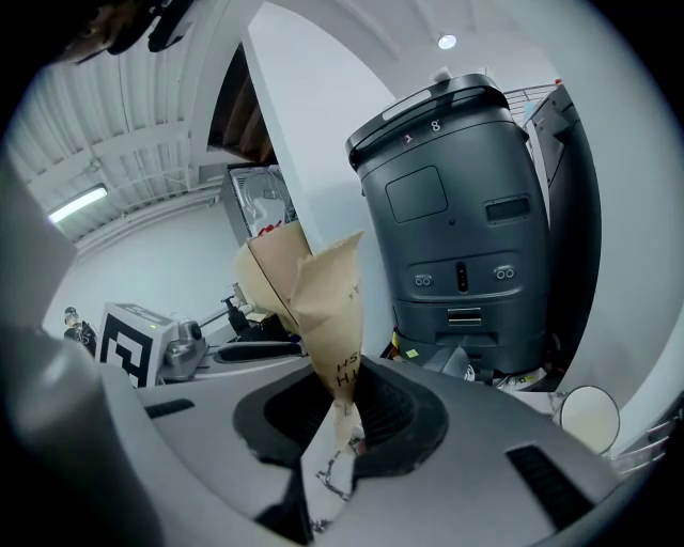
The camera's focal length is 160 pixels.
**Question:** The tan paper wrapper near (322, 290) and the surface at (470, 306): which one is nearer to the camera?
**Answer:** The tan paper wrapper near (322, 290).

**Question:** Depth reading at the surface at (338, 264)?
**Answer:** 7.3 centimetres.

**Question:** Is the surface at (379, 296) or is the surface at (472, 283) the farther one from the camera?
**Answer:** The surface at (379, 296).

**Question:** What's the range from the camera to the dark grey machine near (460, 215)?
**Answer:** 34.2 centimetres.

